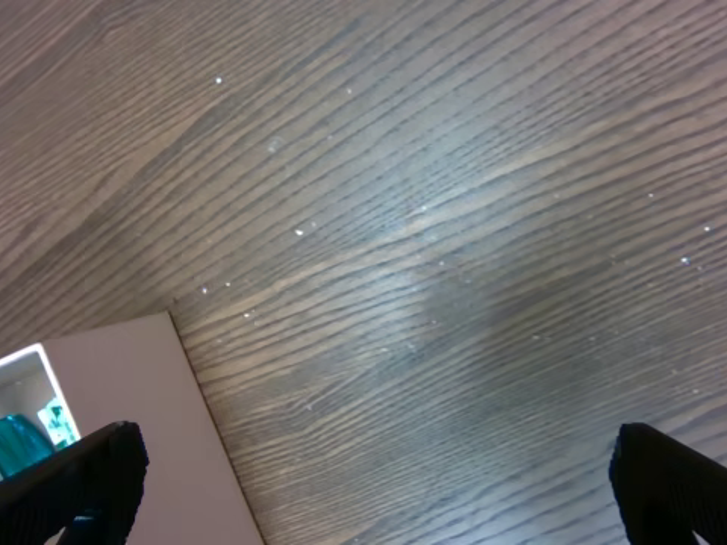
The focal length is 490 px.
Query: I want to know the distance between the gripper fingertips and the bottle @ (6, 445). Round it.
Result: About 35 centimetres.
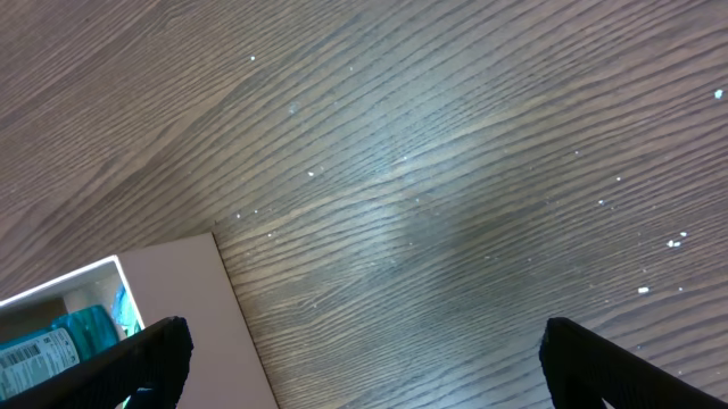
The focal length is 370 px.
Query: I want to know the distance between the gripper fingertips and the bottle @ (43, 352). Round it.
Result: About 34 centimetres.
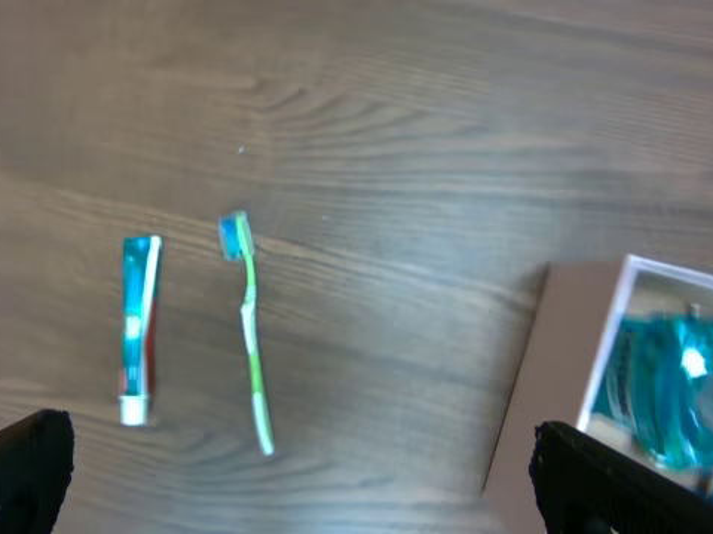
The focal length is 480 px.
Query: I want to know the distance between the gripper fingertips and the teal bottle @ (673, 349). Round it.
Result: About 23 centimetres.
